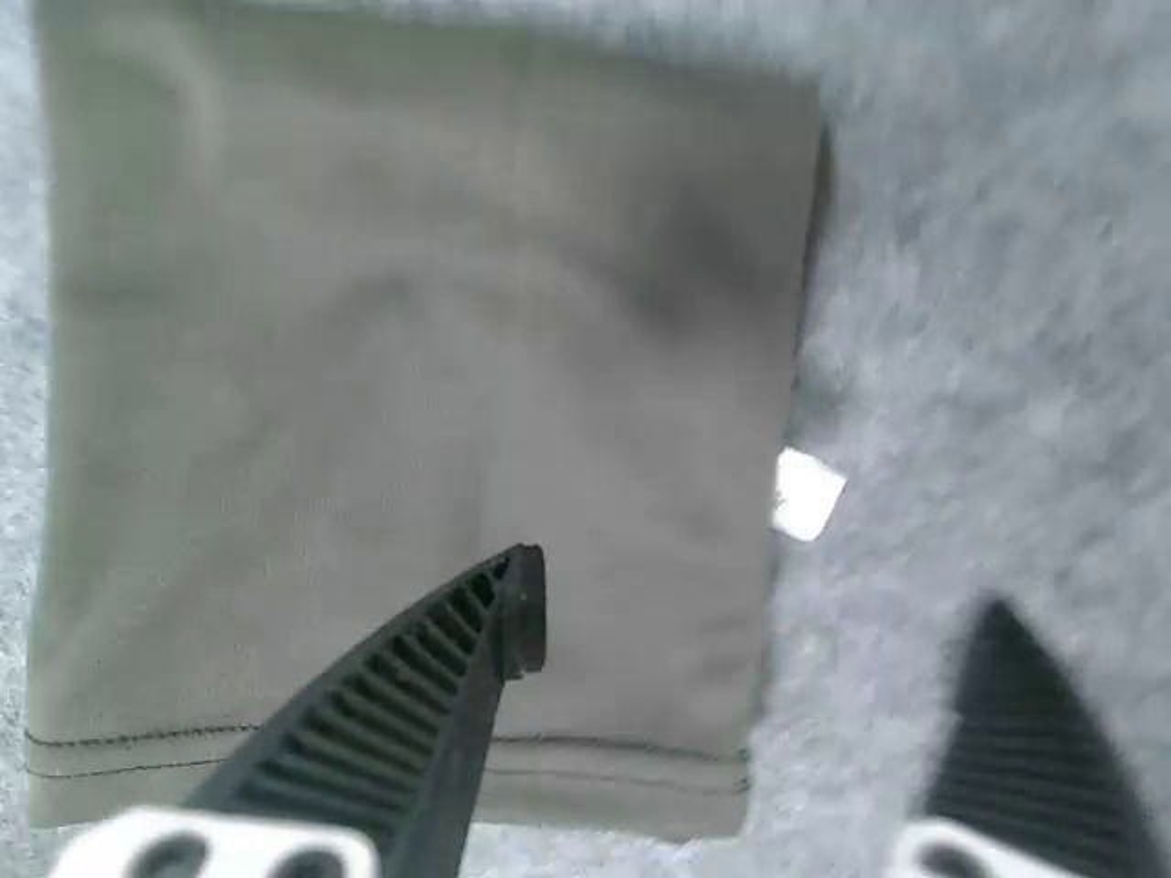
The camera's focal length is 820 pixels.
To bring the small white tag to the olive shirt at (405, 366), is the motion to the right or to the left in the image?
left

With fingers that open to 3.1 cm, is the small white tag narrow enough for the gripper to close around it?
yep

